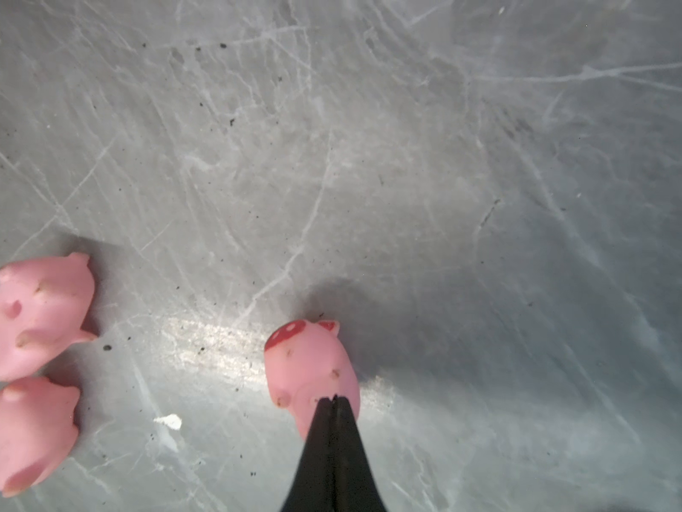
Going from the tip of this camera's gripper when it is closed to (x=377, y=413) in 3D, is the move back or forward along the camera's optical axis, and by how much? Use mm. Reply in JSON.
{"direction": "forward", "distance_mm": 38}

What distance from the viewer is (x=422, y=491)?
0.14 m

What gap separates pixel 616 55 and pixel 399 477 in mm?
191

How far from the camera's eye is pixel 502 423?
0.433ft

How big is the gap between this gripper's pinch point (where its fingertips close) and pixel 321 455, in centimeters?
2.6

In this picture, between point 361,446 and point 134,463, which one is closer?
point 361,446

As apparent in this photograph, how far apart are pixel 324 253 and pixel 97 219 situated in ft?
0.35

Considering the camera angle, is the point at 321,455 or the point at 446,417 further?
the point at 446,417

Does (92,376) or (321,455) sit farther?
(92,376)

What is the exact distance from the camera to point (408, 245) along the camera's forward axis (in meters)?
0.13

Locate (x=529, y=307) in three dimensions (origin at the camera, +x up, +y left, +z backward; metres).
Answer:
(-0.020, -0.081, -0.127)

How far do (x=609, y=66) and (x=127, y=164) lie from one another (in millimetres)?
207

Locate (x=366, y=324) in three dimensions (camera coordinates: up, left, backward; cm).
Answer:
(-2.8, -1.1, -12.9)

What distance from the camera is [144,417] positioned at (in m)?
0.14

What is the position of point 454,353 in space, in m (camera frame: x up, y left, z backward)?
(-0.040, -0.050, -0.129)

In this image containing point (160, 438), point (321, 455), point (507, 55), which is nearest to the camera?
point (321, 455)

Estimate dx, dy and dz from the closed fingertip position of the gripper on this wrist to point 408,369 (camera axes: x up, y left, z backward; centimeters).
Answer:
(0.1, -3.4, -3.5)

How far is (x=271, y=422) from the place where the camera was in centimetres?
13.6

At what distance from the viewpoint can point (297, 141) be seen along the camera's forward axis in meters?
0.12

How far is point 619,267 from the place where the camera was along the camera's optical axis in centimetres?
12.4

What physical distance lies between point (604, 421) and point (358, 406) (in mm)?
110

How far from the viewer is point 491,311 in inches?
5.01

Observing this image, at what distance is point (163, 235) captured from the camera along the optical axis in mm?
128

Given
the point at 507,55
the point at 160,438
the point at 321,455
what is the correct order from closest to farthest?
the point at 321,455
the point at 507,55
the point at 160,438

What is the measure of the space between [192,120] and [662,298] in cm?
21.2

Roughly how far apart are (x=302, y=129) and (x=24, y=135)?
0.13 m

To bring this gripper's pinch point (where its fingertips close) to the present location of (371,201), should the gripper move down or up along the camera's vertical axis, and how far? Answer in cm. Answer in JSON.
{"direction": "up", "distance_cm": 7.0}
